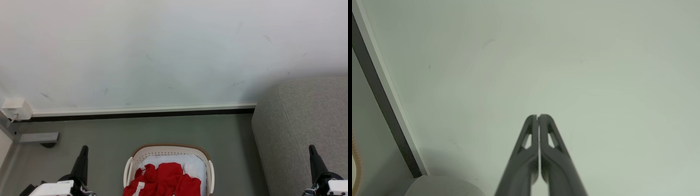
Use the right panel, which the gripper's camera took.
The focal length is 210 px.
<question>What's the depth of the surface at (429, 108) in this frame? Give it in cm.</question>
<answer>67.0 centimetres</answer>
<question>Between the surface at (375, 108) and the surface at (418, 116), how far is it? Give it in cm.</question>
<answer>12.2 centimetres</answer>
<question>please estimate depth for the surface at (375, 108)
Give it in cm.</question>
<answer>65.4 centimetres</answer>
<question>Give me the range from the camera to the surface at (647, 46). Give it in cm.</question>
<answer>52.9 centimetres</answer>
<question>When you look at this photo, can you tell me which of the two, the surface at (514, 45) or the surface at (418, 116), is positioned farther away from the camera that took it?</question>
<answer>The surface at (418, 116)</answer>
